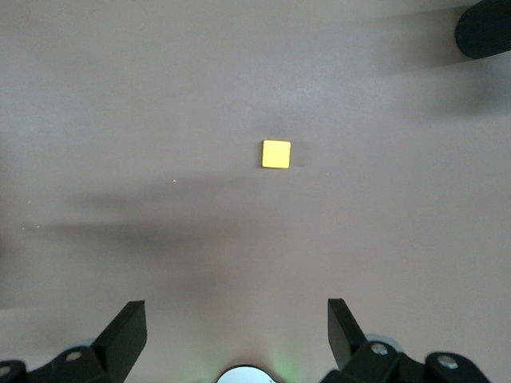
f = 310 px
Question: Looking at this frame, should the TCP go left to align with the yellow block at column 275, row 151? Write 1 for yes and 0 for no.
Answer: 0

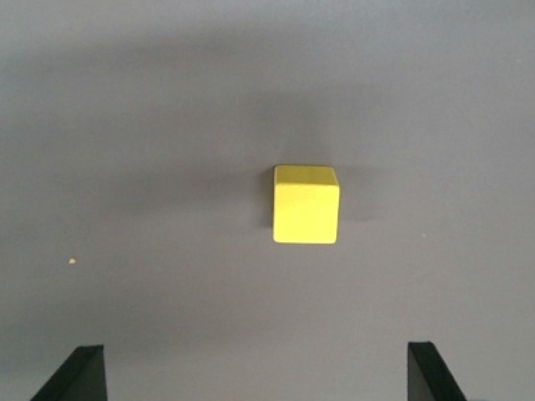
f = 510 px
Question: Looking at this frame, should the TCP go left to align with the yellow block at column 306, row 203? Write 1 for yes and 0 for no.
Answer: 0

